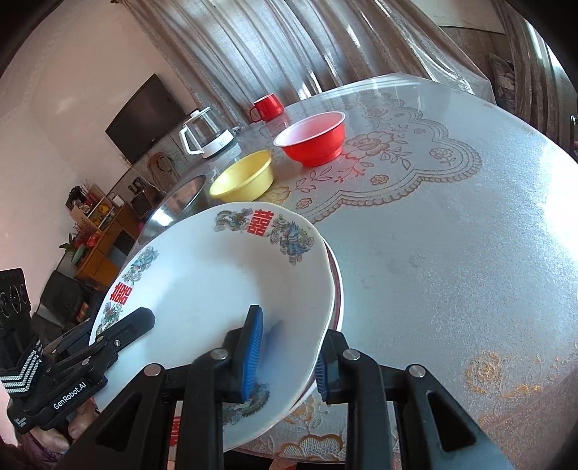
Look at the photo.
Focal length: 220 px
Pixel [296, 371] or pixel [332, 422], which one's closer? pixel [296, 371]
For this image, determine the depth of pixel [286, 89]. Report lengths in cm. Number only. 147.6
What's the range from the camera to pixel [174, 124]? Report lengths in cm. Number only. 176.0
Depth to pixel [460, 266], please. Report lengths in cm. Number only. 12.6
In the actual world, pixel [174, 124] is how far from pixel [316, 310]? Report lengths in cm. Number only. 238.8
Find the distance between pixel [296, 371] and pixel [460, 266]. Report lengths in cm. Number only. 13.7
